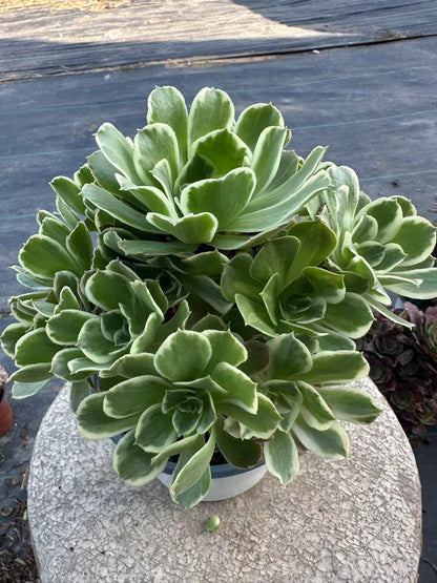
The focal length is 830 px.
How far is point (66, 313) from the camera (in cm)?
60.0
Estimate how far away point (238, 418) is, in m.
0.593
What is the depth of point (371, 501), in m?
0.773
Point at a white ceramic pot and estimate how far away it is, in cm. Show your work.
Position in the image: (223, 480)
Endpoints: (160, 480), (262, 477)
Size in the image = sqrt((262 - 160)^2 + (480 - 477)^2) = 102 px
Real size ≈ 9.0 cm
Distance = focal length * real size / size in the image = 830 * 9.0 / 102 = 73.2 cm
